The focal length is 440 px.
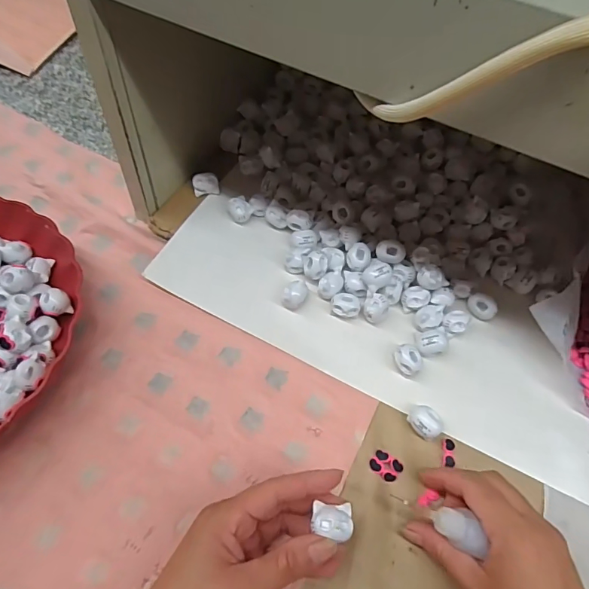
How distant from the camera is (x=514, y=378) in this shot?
1.231 feet

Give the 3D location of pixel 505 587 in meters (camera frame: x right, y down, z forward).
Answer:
(0.122, 0.169, 0.252)

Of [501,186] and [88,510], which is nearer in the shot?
[88,510]

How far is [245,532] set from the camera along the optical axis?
0.867 feet

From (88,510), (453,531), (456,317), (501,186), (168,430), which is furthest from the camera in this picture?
(501,186)

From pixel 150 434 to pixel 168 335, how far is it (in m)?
0.084

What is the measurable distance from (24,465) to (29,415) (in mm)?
36

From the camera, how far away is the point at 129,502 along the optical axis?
30.8 centimetres

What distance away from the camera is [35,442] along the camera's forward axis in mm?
323

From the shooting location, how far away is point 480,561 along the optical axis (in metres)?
0.268

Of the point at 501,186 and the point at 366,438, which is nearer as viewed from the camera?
the point at 366,438

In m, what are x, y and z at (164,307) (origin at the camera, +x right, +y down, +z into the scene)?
(-0.115, 0.012, 0.388)

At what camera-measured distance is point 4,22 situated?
0.594 m

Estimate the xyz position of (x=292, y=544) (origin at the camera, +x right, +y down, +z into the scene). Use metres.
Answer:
(-0.001, 0.147, 0.258)

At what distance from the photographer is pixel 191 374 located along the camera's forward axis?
364mm

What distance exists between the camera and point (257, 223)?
0.428 meters

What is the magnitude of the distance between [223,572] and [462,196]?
0.399 metres

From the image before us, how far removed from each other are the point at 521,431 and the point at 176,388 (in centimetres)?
28.5

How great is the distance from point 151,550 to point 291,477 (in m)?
0.111

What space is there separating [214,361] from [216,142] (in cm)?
24.2

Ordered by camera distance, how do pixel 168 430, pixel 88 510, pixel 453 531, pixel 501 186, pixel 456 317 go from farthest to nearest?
pixel 501 186 > pixel 456 317 > pixel 168 430 > pixel 88 510 > pixel 453 531

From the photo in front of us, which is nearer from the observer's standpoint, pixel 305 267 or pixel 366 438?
pixel 366 438

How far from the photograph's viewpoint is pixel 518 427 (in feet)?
1.181
